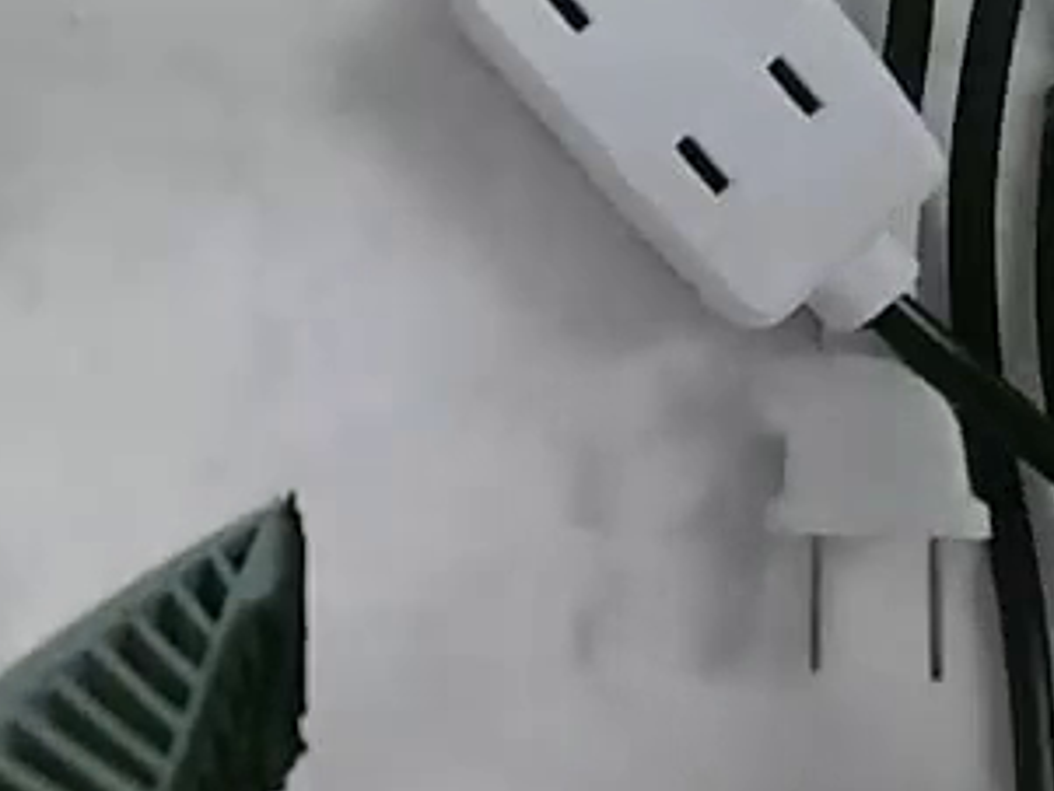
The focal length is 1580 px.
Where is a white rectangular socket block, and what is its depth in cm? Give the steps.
Location: (646, 8)
Opposite edges: (605, 195), (835, 6)
Size in pixels = √((835 − 605)² + (195 − 6)²) = 298 px
Actual size ≈ 3.0 cm
Depth = focal length × actual size ÷ size in pixels = 1580 × 3.0 ÷ 298 = 15.9 cm
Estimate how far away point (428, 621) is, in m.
0.191
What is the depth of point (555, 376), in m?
0.188
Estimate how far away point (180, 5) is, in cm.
18.2
